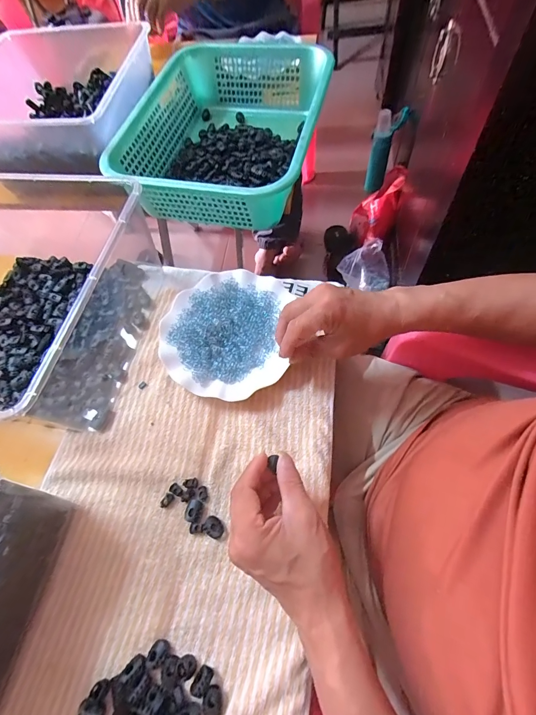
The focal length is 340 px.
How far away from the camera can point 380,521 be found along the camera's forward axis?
0.37 meters

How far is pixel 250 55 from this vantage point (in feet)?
2.03

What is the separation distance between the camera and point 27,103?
675mm

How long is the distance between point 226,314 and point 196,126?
46.0 cm

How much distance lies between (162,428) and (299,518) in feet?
0.68

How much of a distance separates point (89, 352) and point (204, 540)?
10.93 inches

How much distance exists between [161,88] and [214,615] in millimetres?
785

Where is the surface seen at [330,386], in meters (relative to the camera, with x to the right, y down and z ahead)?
(0.076, 0.036, 0.411)

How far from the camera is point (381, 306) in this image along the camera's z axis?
350 millimetres

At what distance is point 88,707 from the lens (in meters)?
0.30

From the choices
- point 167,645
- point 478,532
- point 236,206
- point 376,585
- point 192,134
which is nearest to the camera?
point 478,532

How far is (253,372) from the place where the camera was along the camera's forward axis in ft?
1.37

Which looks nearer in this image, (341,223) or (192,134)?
(192,134)

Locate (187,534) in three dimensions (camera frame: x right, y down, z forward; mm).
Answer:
(-84, 185, 357)

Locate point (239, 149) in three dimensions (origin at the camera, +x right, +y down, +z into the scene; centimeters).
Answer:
(-5.1, -37.1, 61.0)

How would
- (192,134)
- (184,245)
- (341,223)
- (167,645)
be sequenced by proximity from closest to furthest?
1. (167,645)
2. (192,134)
3. (184,245)
4. (341,223)

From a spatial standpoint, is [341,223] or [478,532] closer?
[478,532]

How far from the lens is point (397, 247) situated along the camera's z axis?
92.1 cm

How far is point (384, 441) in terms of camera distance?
17.42 inches

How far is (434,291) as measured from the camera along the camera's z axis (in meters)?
0.36

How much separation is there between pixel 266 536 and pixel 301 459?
120 mm

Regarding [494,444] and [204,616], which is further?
[204,616]

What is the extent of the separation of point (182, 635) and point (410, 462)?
0.921 ft
